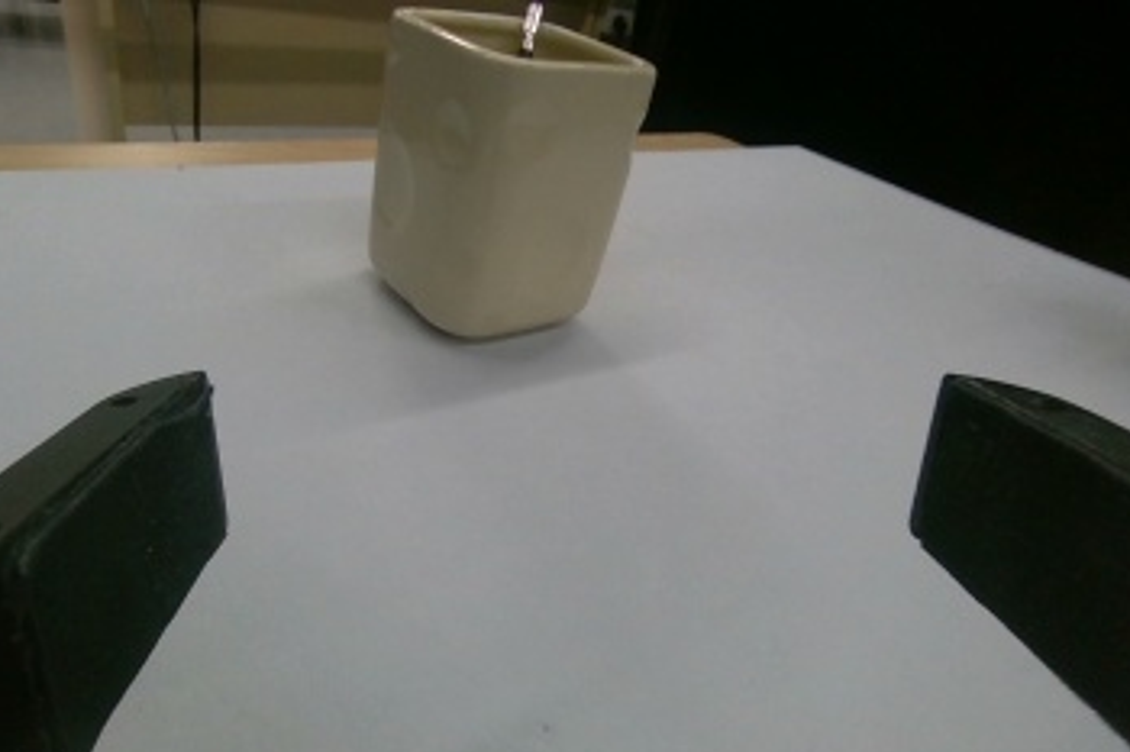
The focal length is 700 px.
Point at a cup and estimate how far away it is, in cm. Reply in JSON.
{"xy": [511, 127], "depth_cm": 22.6}
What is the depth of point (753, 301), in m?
0.38
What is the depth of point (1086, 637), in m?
0.07
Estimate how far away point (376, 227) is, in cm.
29.2
